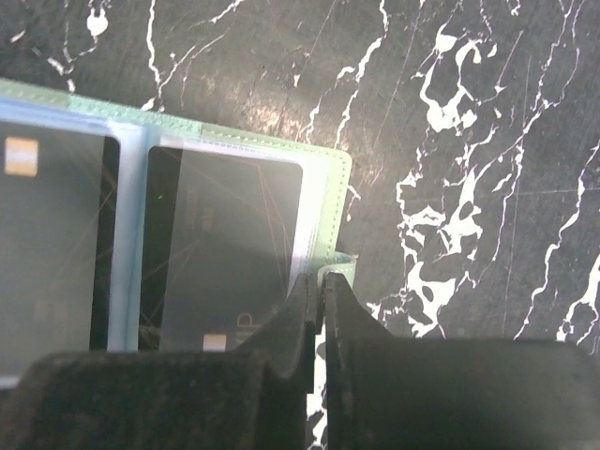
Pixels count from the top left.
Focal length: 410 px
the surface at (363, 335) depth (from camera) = 8.5 cm.
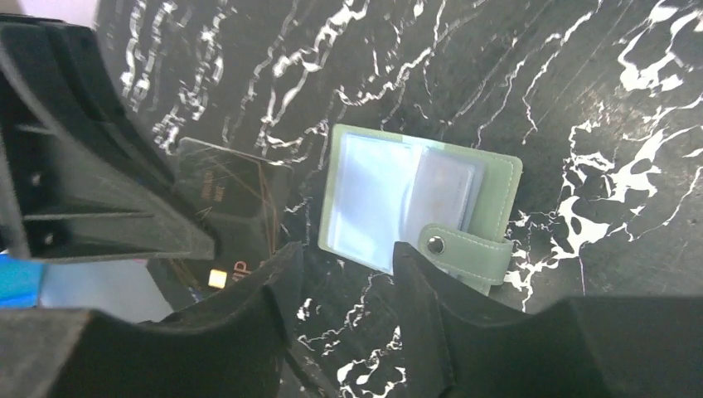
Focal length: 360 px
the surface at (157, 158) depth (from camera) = 18.0 cm.
